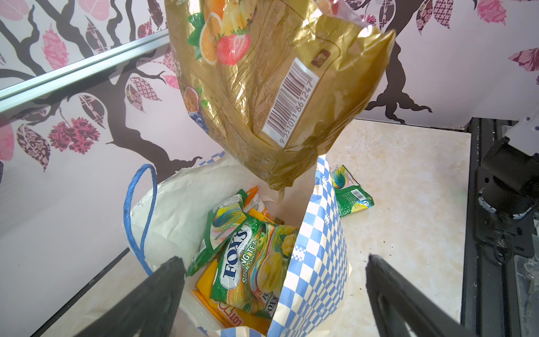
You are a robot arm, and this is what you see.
**Question:** With image x growing to the right, if the target is the yellow-orange packet near column 234, row 317 and the gripper is at the green packet near column 354, row 199, is the error (target x minus gripper x) positive or negative?
**Answer:** negative

**Question:** Rotating the picture 90 degrees counterclockwise, which would sit farther left, the gold fruit-print packet near column 281, row 68 or the yellow-orange packet near column 234, row 317?
**Answer:** the gold fruit-print packet

**Question:** When the green packet near column 354, row 199 is dragged toward the photo's centre, which side of it trails, right or left?
**Answer:** right

**Question:** If the green packet near column 354, row 199 were perfectly sharp in this shot, would any blur on the yellow-orange packet near column 234, row 317 come from it being in front of the focus or behind the focus?
**Answer:** in front of the focus

**Question:** Suppose one were moved onto the camera's line of sight to the other, both keeping their distances. Which of the green packet near column 354, row 199 or the gold fruit-print packet near column 281, row 68 would be blocked?
**Answer:** the green packet

